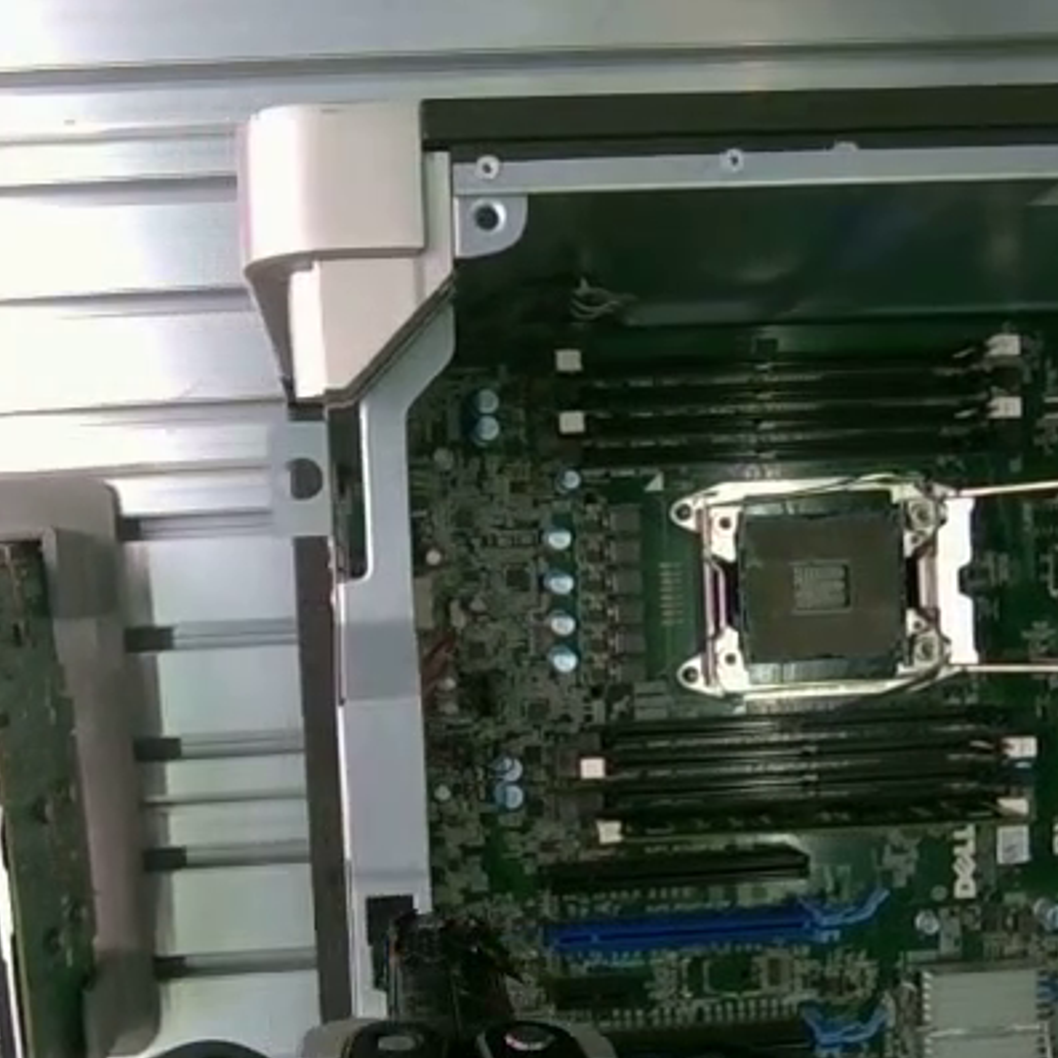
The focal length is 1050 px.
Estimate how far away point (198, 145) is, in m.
0.371
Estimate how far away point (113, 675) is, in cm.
37.3
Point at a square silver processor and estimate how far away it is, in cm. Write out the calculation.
Position in the image: (982, 1016)
Opposite edges: (923, 1032), (1048, 1032)
Size in pixels = 1048 − 923 = 125 px
Physical size ≈ 4.5 cm
Depth = focal length × physical size ÷ size in pixels = 1050 × 4.5 ÷ 125 = 37.8 cm
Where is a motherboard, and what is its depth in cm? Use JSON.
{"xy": [816, 646], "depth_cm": 36.2}
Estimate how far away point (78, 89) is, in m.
0.369
